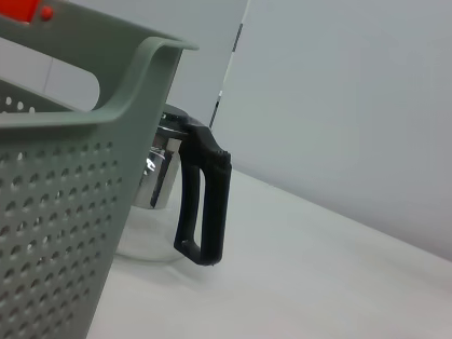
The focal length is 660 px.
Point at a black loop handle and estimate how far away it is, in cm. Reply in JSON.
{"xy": [201, 152], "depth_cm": 51.8}
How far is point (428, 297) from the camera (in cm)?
66.8
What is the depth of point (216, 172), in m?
0.510
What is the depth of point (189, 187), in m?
0.536
